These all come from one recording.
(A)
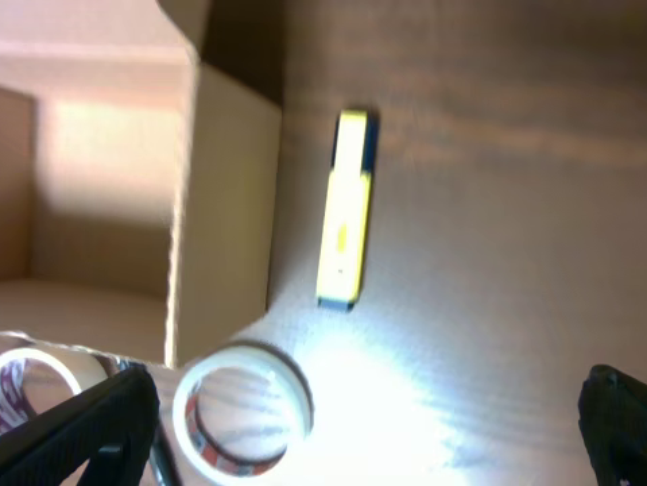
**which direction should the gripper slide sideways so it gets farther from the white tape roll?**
right

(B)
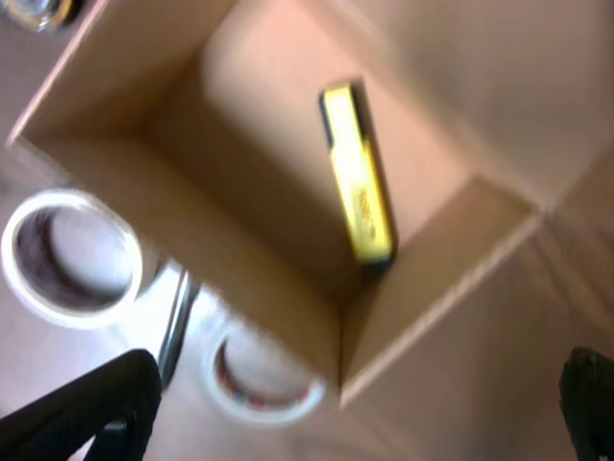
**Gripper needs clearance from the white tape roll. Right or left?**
right

